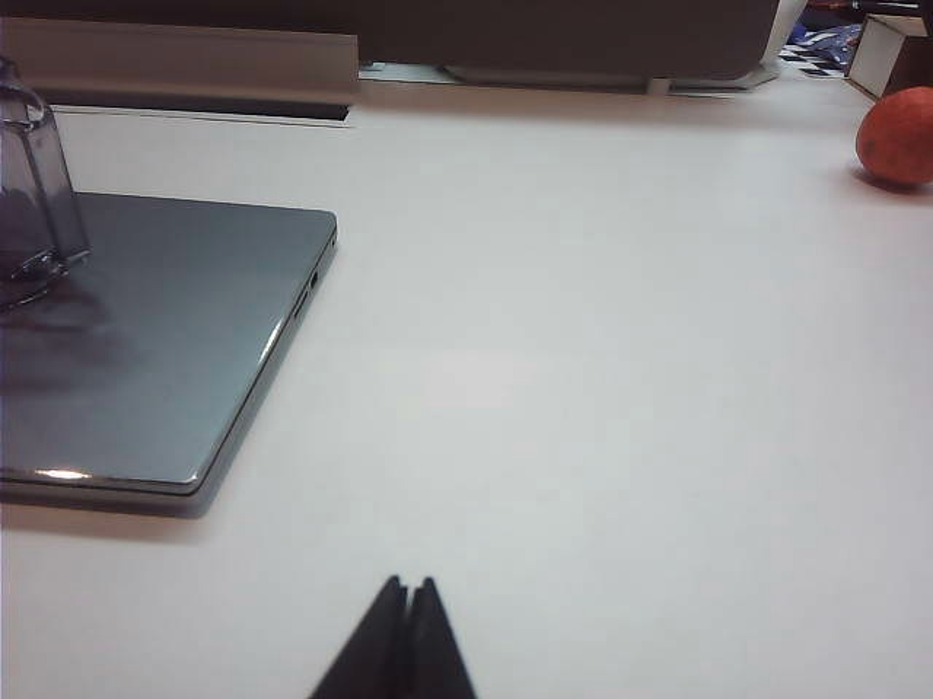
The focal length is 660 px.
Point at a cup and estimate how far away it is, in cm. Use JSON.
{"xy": [29, 175], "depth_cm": 27.8}
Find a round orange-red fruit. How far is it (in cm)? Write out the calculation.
Pixel: (897, 136)
Endpoints: (894, 92), (894, 191)
Apparent size = 191 - 92 = 99 px
True size: about 8.0 cm
Distance from the camera = focal length * true size / apparent size = 660 * 8.0 / 99 = 53.3 cm
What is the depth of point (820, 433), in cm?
30.9
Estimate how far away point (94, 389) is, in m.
0.282
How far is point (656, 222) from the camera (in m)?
0.480
